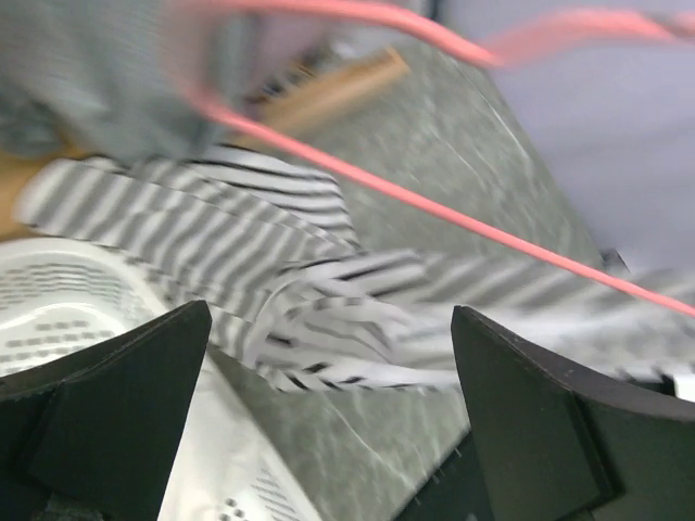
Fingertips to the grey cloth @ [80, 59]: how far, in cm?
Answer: around 24.7 cm
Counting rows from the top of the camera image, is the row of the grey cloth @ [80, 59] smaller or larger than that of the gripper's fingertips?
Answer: smaller
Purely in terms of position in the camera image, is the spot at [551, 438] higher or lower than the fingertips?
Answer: lower
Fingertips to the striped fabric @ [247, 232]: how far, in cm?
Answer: around 25.4 cm
